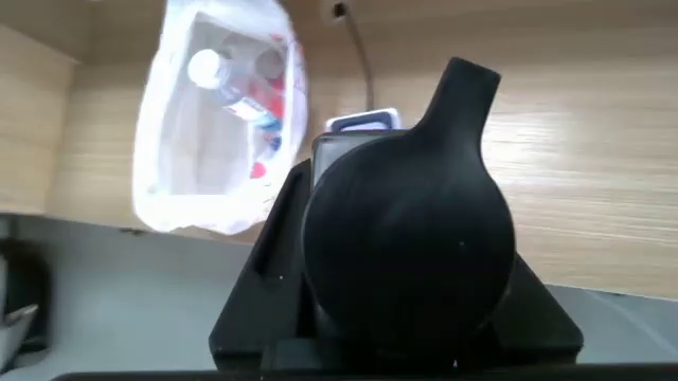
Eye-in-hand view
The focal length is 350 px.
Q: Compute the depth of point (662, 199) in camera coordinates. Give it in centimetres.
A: Maybe 39.6cm.
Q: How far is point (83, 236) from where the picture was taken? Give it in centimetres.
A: About 153.3cm from the camera.
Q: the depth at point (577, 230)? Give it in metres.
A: Maybe 0.419m.
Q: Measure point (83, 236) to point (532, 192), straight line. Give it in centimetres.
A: I get 178.1cm.
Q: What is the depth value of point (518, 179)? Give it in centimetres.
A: 44.7cm from the camera.
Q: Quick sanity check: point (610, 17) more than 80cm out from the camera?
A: No.
